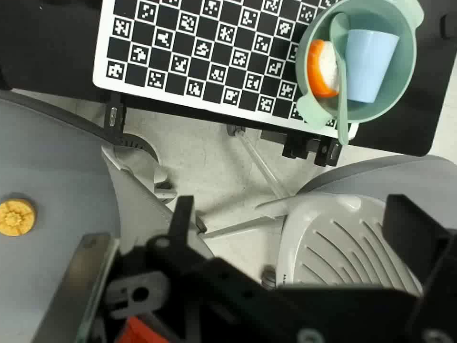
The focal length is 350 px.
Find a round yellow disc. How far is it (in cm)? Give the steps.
Pixel: (14, 212)
Opposite edges: (14, 199), (14, 236)
Size in pixels = 236 - 199 = 37 px
Physical size: about 7.3 cm
Distance from the camera = focal length * physical size / size in pixels = 350 * 7.3 / 37 = 69.1 cm
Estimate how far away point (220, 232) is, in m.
1.176
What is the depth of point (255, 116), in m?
0.461
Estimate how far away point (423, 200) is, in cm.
82.8
